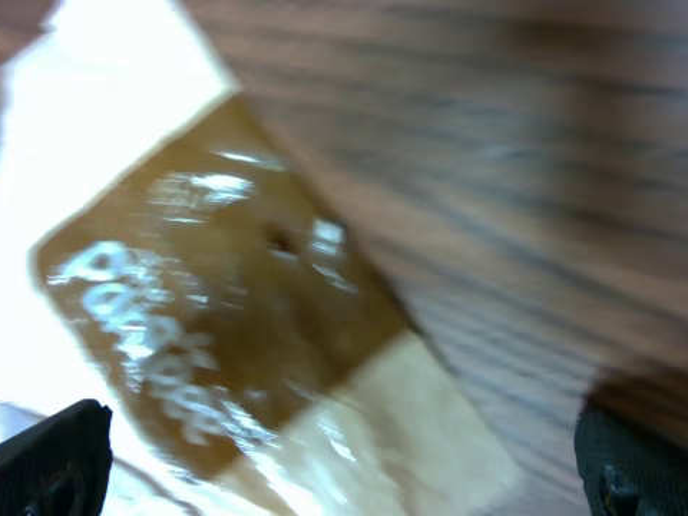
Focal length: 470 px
- alignment offset from the gripper's centerline to the packet: 5.0 centimeters left, 1.4 centimeters up
- axial distance tip to the packet: 3.4 centimeters
